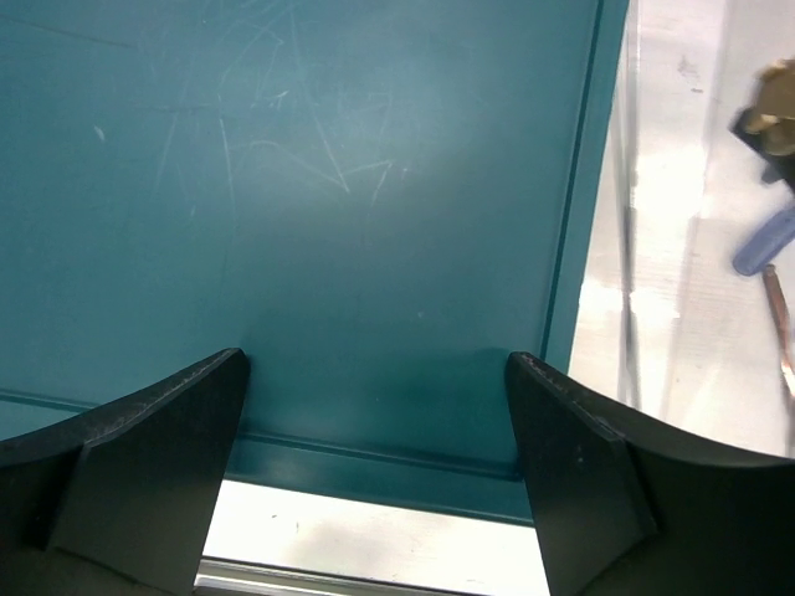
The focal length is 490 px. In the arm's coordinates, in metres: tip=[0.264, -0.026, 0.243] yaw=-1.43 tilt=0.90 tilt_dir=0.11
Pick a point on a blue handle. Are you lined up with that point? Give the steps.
Blue handle: at (776, 232)
Spot straight below the gripper: (373, 361)
Gap right in the picture: about 0.307 m
Gap up in the picture: about 0.078 m
Picture right, in the arm's axes = (cos(yaw), sin(yaw)) = (cos(-1.43), sin(-1.43)) = (0.140, -0.990)
Picture up, in the arm's axes = (-sin(yaw), cos(yaw)) = (0.990, 0.140)
Move = gap right * picture right + gap up * picture up = 0.307 * (0.140, -0.990) + 0.078 * (0.990, 0.140) = (0.120, -0.293) m
Goal = tip + move = (0.264, -0.026) + (0.120, -0.293) = (0.384, -0.319) m
Distance to move = sqrt(0.120^2 + (-0.293)^2) = 0.317 m
Lined up (within 0.02 m)? 0.317 >= 0.02, so no
